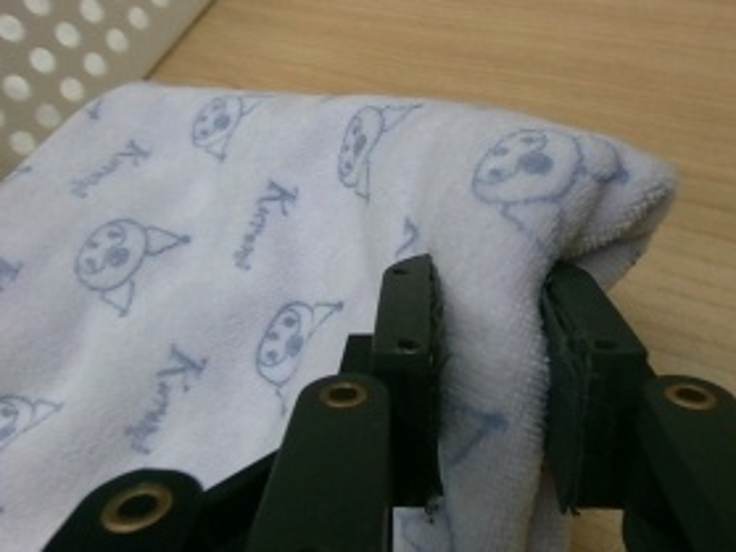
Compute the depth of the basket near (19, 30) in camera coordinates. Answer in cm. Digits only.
22.9
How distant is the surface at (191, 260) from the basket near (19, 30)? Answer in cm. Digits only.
15.5
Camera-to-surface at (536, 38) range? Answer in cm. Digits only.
20.2
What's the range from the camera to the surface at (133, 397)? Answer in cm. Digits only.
12.0
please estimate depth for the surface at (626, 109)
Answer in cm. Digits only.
17.3
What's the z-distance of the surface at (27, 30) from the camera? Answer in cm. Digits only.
23.1
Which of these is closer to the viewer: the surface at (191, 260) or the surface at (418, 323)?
surface at (418, 323)
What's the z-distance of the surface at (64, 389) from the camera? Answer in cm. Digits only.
12.6
